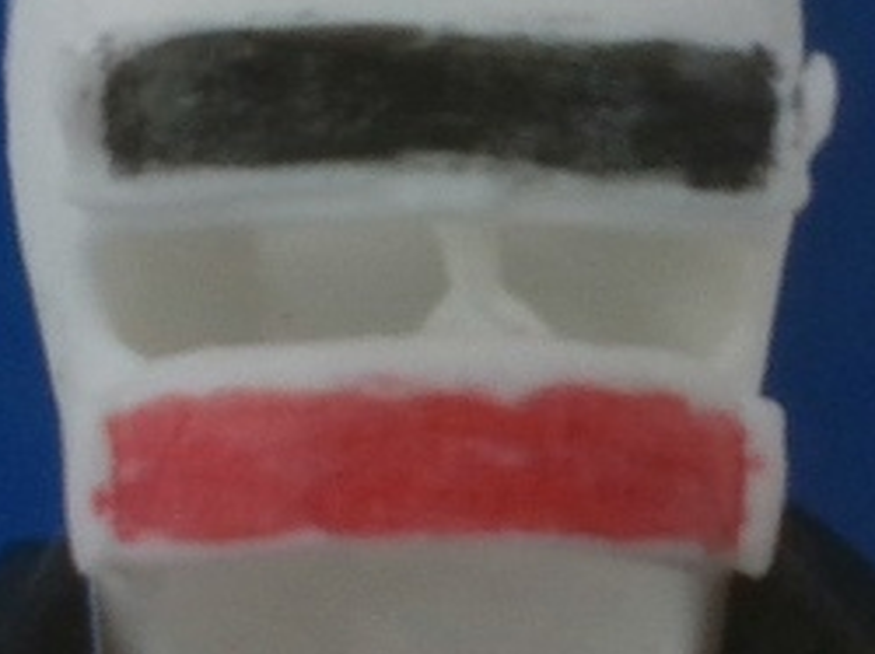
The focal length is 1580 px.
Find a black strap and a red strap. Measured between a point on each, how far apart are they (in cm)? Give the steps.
Black strap: at (439, 103), depth ≈ 9.1 cm
Red strap: at (432, 470), depth ≈ 8.9 cm
Offset in the image plane ≈ 2.1 cm
Depth offset = 9.1 − 8.9 = 0.2 cm
Distance = √(offset in the image plane² + depth offset²) = √(2.1² + 0.2²) = 2.1 cm
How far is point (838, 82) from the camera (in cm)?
13.2
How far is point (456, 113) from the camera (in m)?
0.092
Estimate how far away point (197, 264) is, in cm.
9.4
